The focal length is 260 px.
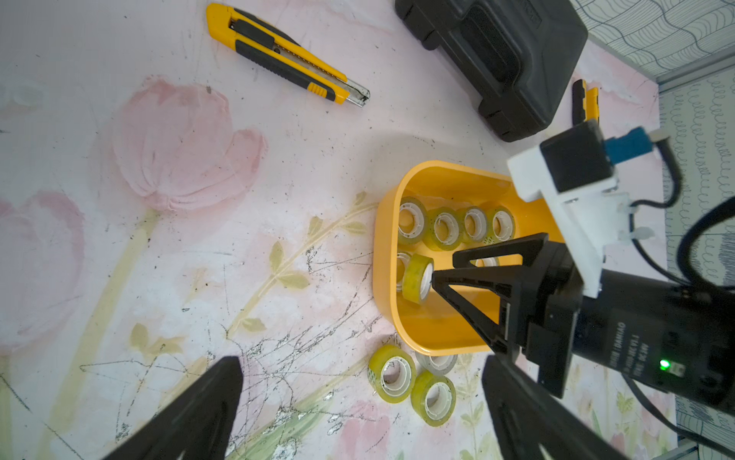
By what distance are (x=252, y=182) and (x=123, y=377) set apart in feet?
0.556

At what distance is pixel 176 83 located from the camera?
0.219 m

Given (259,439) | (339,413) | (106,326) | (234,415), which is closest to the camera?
(234,415)

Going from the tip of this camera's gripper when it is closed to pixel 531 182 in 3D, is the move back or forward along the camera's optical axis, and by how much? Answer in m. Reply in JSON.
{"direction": "forward", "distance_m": 0.069}

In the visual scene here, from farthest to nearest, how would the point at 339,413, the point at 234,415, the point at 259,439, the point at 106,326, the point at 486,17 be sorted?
the point at 486,17 → the point at 339,413 → the point at 259,439 → the point at 106,326 → the point at 234,415

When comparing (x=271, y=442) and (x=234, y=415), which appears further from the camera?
(x=271, y=442)

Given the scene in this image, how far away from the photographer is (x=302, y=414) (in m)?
0.237

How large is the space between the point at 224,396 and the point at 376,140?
25.4cm

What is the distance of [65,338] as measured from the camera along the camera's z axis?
0.598ft

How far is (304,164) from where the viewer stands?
25.5cm

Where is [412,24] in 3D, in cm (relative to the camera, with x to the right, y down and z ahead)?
(5.8, -21.9, 30.1)

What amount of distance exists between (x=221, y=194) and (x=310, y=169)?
0.269ft

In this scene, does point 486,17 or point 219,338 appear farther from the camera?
point 486,17

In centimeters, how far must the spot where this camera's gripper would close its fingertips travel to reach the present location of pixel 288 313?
16.2

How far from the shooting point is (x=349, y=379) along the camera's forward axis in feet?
0.840

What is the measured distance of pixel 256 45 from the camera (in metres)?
0.229

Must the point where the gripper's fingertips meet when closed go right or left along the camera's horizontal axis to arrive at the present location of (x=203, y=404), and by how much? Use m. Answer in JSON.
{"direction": "left", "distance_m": 0.046}

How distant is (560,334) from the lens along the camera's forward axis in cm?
15.6

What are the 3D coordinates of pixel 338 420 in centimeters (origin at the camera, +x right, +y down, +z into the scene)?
(-2.4, 17.7, 24.9)

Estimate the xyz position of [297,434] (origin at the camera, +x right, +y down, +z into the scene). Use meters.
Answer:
(-0.060, 0.179, 0.235)

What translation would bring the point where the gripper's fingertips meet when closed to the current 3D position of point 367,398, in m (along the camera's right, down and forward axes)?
(0.004, 0.114, 0.166)

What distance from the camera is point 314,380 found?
0.243 meters

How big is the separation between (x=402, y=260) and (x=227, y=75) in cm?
23.5

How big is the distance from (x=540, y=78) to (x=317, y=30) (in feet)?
0.851

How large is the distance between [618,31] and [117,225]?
797 millimetres

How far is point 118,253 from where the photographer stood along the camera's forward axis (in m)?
0.197

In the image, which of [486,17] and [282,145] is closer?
[282,145]
